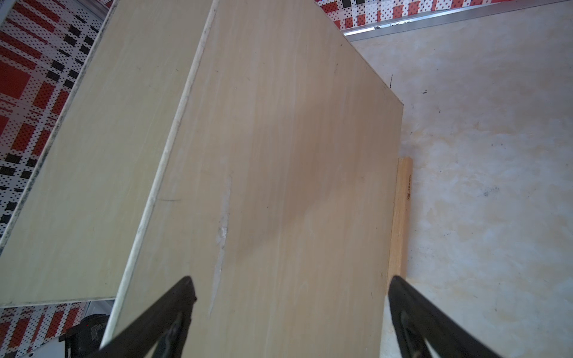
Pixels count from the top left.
sideways alignment to the wooden easel strip located at (402, 198) = right: 168 millimeters
axial distance tip to the wooden easel strip located at (402, 198) = 192 millimeters
